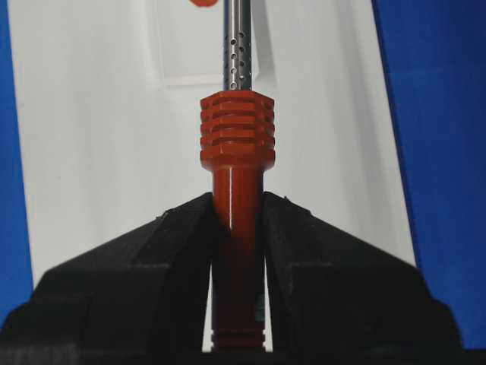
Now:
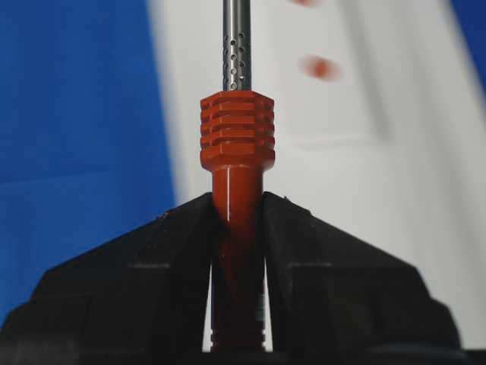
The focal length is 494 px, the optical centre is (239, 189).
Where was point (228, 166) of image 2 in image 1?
moved
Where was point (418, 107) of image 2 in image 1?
[301, 44]
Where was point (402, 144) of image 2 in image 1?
[282, 88]
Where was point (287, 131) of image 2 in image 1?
[150, 66]
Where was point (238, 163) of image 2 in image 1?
moved
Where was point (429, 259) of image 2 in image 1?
hidden
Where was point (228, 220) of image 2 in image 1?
moved
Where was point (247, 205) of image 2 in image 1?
moved
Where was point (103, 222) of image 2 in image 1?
out of view
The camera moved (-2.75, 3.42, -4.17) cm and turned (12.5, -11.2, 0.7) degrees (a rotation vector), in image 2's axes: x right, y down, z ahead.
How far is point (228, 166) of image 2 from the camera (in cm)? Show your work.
Match in image 1: it moved, so can't triangulate
Depth ≈ 15.0 cm
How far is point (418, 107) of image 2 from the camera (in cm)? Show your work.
Match in image 1: (301, 44)
Lens distortion: small
Corrected for the turn = (301, 44) rotated by (-12.5, 11.2, -0.7) degrees = (397, 151)
Shift in y = 151 - 107 = 44 px
Pixels from centre = 151 - 189 = -38 px
Depth = (focal length * move down - pixels from centre * move ahead) / shift = (494 * 3.42 - (-38) * (-4.17)) / 44 = (1689.48 - 158.46) / 44 = 1531.02 / 44 = 34.8 cm
